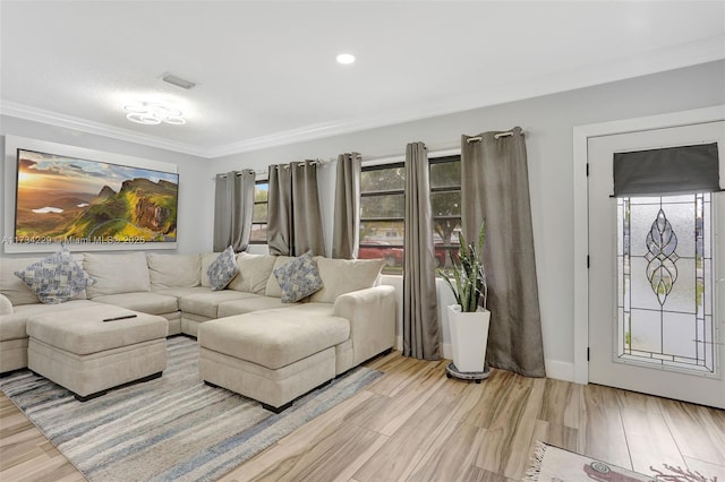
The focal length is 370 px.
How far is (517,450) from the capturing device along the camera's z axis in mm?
2020

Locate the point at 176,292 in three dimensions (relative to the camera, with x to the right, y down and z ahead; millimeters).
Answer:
(-2246, 621, 4484)

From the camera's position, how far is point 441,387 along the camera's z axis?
288 centimetres

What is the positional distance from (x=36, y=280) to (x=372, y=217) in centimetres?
338

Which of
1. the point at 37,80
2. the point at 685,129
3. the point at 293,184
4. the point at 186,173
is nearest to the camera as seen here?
the point at 685,129

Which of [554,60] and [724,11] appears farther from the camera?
[554,60]

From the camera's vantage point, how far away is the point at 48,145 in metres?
4.04

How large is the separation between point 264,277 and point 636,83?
3.98 m

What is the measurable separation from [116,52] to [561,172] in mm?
3524

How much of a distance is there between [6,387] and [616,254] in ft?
15.4

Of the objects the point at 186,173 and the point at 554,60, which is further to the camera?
the point at 186,173

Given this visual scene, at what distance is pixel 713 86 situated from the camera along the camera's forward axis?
255cm

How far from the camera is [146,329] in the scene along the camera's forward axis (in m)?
2.88

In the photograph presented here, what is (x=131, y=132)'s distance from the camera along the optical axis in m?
4.73

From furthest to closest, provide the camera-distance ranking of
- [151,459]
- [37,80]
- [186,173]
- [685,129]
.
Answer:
[186,173]
[37,80]
[685,129]
[151,459]

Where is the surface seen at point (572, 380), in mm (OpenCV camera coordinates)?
(1680, 1119, 2975)

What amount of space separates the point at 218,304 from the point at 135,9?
2.64 m

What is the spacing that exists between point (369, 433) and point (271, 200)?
3327mm

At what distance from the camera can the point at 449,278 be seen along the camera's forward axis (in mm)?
3641

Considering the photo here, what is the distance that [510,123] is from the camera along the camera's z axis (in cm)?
329

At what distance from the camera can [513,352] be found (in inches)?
125

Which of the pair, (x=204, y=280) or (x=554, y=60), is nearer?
(x=554, y=60)

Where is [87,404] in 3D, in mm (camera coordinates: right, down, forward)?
(-1861, 1109, 2520)
